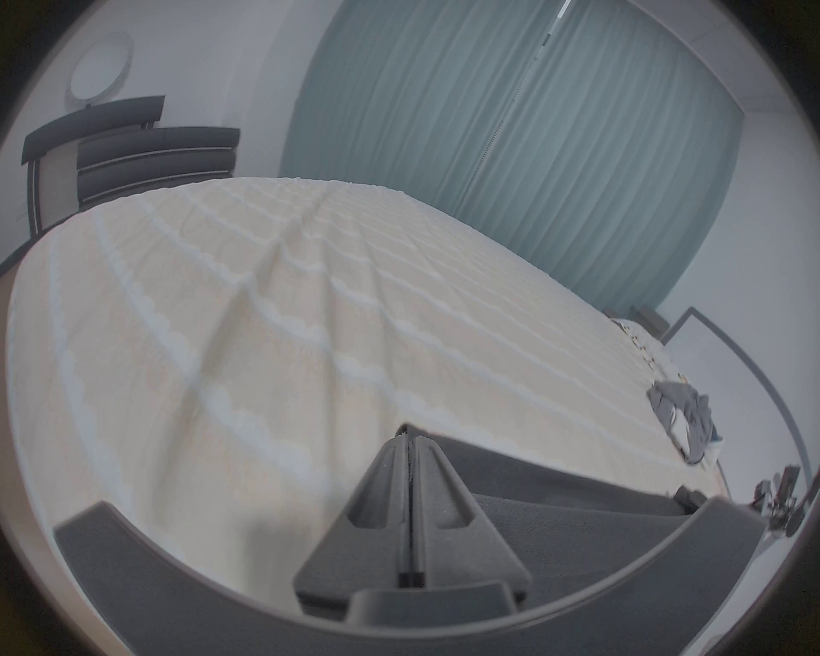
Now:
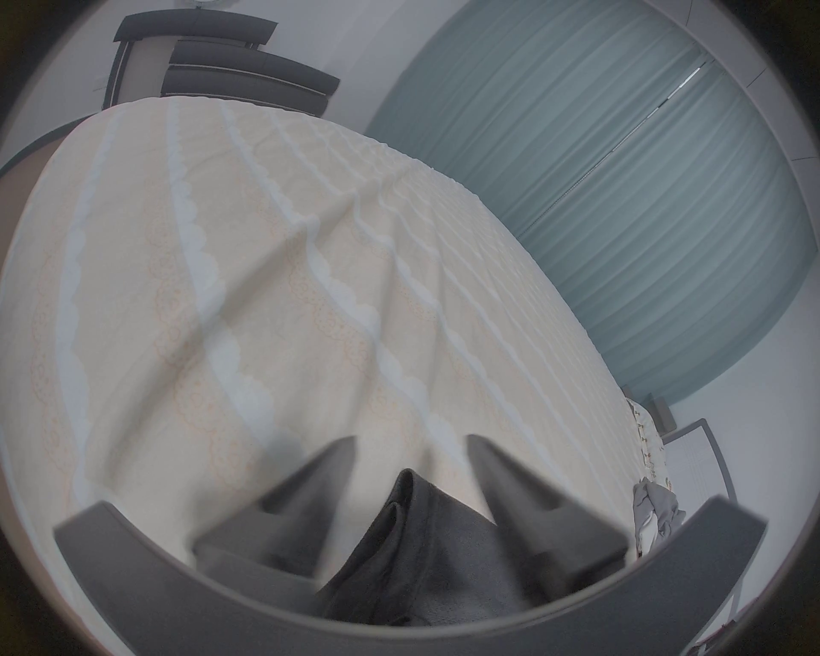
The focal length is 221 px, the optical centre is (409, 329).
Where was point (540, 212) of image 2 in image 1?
[465, 183]
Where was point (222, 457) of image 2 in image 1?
[239, 473]
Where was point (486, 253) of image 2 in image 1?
[420, 241]
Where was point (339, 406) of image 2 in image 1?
[315, 408]
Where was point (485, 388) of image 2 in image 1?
[444, 356]
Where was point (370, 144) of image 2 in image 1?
[283, 183]
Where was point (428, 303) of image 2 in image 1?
[370, 304]
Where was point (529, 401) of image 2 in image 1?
[495, 353]
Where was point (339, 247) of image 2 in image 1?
[280, 288]
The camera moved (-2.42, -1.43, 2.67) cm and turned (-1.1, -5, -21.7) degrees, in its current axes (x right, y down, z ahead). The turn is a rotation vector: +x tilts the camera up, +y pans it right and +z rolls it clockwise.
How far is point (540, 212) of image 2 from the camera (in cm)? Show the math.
In image 1: (465, 183)
Lens distortion: too large to triangulate
Estimated depth ≈ 117.0 cm
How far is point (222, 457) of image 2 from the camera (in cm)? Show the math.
In image 1: (239, 473)
Lens distortion: too large to triangulate
Estimated depth ≈ 6.0 cm
